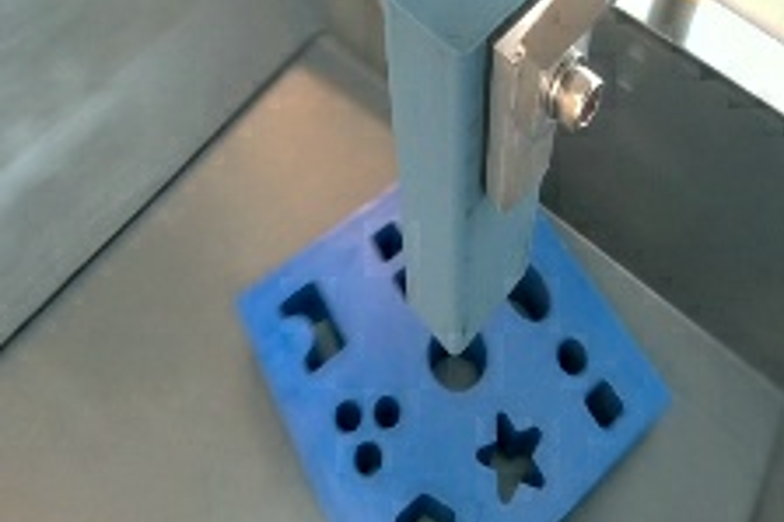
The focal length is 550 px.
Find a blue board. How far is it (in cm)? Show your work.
Location: (435, 474)
Edges: (315, 494), (598, 294)
Size in pixels = √((598 − 315)² + (494 − 294)²) = 347 px
Real size ≈ 22.8 cm
Distance = focal length × real size ÷ size in pixels = 550 × 22.8 ÷ 347 = 36.1 cm
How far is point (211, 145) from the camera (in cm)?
52.6
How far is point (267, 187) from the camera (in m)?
0.507
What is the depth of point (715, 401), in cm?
43.2
